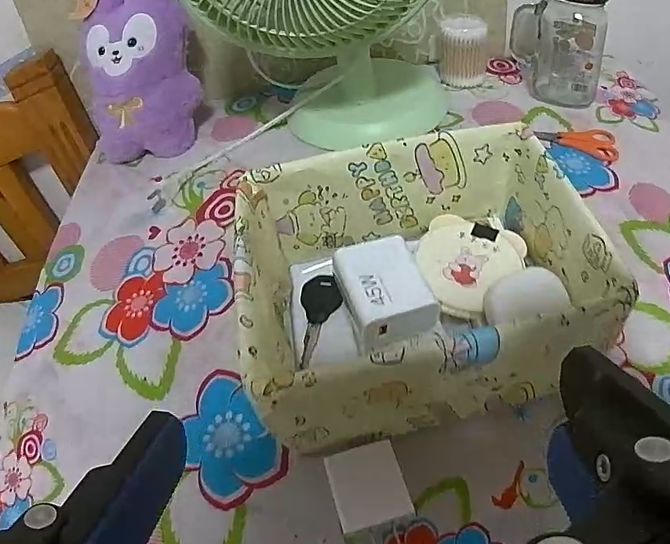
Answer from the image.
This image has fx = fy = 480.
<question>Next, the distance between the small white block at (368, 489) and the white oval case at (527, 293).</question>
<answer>Around 0.139 m.</answer>
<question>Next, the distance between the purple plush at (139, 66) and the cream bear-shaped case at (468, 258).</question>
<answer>Around 0.383 m.</answer>
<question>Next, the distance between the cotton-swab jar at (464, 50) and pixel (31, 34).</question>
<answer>Around 0.528 m.</answer>
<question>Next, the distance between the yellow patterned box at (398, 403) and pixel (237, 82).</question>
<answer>Around 0.480 m.</answer>
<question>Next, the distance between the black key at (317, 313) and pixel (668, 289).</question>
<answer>Around 0.267 m.</answer>
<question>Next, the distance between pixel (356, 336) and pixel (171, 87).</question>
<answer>Around 0.351 m.</answer>
